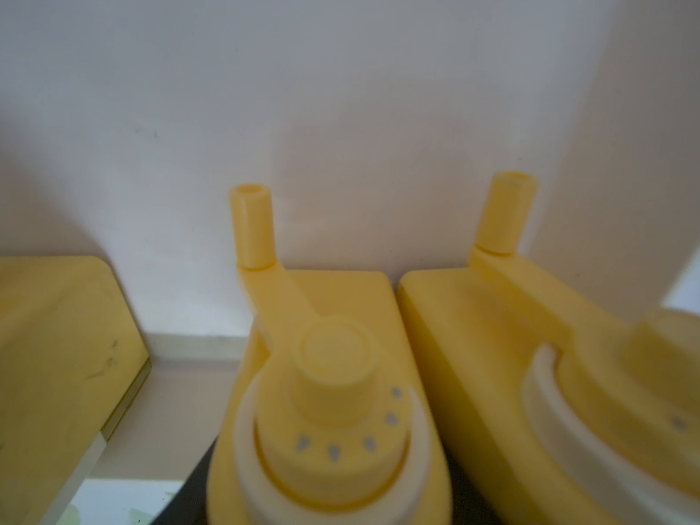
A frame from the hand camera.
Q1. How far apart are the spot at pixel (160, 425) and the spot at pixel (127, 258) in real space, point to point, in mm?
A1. Approximately 68 mm.

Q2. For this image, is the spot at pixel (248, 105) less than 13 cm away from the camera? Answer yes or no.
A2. Yes

